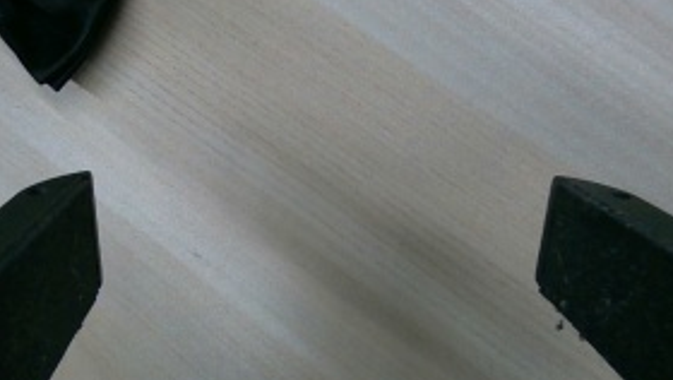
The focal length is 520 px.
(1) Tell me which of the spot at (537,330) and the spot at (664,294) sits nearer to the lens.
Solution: spot at (664,294)
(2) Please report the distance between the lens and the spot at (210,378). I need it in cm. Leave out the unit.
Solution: 14.5
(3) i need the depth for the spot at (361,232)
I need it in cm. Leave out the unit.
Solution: 14.2
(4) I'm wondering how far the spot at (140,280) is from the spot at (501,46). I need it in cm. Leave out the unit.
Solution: 11.6
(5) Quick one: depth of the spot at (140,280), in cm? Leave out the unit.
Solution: 14.5
